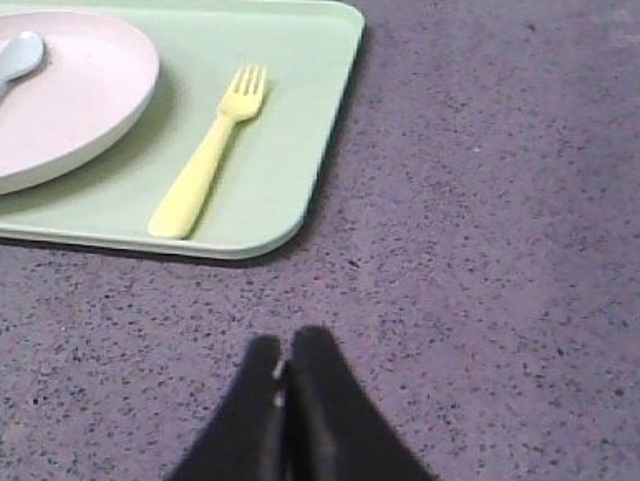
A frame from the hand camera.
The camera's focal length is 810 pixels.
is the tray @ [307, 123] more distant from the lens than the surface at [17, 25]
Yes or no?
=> No.
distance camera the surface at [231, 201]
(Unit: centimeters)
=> Close to 42.6 centimeters.
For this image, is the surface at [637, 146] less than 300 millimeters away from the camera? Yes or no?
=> No.
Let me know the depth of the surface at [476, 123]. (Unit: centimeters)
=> About 47.1 centimeters from the camera.
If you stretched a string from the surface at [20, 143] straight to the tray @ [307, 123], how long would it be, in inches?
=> Estimated: 6.6 inches.
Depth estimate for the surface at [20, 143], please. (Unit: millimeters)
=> Approximately 466 millimeters.
